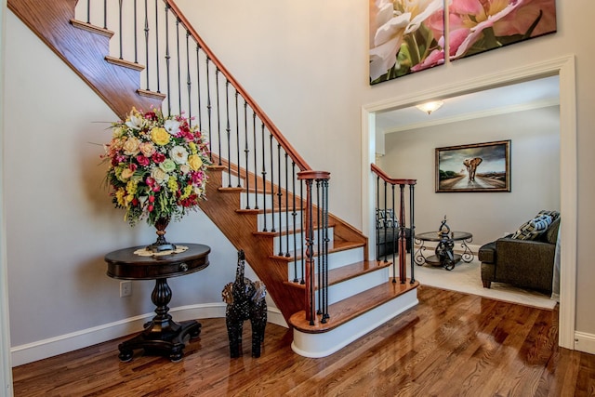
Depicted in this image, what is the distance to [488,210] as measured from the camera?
18.1 feet

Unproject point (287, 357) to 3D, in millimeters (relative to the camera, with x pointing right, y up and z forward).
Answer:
(-65, -1060, 2049)

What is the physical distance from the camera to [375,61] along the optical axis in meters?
3.06

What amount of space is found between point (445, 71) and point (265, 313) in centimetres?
246

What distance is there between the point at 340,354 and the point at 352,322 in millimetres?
256

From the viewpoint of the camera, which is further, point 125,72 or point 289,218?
point 289,218

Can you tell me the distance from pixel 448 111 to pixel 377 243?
3557mm

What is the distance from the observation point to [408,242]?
5.50 m

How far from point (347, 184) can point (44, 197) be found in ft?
8.48

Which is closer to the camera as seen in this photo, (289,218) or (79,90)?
(79,90)

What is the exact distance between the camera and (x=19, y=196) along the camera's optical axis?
1960mm

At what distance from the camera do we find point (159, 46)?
10.9 ft

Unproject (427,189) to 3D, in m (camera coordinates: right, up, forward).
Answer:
(2.66, 0.19, 6.31)

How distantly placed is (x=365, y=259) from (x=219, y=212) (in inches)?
61.3

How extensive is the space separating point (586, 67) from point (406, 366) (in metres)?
2.29

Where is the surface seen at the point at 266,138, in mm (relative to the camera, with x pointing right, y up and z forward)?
(-373, 724, 3684)

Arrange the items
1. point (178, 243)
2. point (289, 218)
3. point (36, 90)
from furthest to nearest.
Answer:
1. point (289, 218)
2. point (178, 243)
3. point (36, 90)

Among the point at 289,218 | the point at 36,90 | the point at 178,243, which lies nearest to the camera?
the point at 36,90

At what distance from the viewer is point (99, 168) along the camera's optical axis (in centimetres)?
226

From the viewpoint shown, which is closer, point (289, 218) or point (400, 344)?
point (400, 344)

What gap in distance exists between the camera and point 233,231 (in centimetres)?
259

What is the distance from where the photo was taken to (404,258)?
2984mm

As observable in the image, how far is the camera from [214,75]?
139 inches
